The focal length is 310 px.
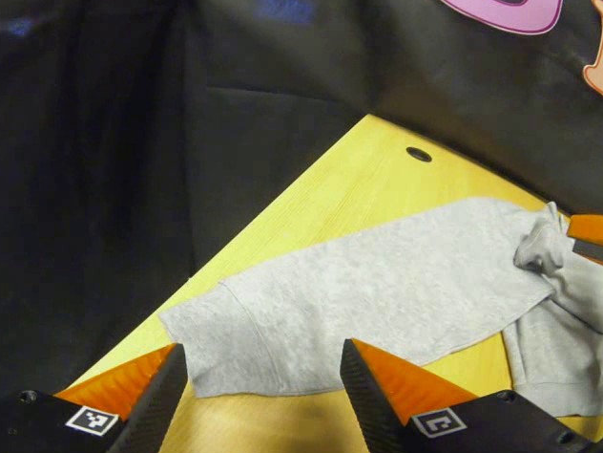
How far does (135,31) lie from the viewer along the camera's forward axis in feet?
1.142

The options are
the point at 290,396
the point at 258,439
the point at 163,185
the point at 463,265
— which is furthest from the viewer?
the point at 163,185

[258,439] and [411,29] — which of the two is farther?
[411,29]

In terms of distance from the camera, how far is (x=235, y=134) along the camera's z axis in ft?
2.151

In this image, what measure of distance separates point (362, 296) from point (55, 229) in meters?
0.433

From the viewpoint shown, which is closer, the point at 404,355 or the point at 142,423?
the point at 142,423

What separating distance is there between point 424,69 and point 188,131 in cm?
53.8

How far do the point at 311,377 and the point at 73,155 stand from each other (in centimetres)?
44.1

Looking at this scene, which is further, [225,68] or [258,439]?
[225,68]

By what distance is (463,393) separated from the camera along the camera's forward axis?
0.088m

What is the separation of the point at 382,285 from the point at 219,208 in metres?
0.623

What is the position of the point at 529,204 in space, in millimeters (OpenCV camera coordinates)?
(477, -49, 507)

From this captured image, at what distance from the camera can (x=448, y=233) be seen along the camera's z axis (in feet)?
1.199

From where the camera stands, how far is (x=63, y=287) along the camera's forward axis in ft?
1.278

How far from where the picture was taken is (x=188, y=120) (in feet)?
2.017

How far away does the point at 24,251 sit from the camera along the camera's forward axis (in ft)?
0.968

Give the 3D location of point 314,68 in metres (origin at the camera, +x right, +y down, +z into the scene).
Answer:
(0.036, -0.374, 0.562)

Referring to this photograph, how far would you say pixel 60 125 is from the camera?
0.984 feet

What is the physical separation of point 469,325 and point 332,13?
24.79 inches

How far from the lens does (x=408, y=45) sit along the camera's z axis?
481 millimetres

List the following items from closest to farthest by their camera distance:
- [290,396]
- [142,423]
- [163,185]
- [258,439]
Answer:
[142,423] → [258,439] → [290,396] → [163,185]

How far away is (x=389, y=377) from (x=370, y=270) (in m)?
0.190

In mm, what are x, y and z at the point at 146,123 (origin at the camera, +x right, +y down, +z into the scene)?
(-285, -219, 489)
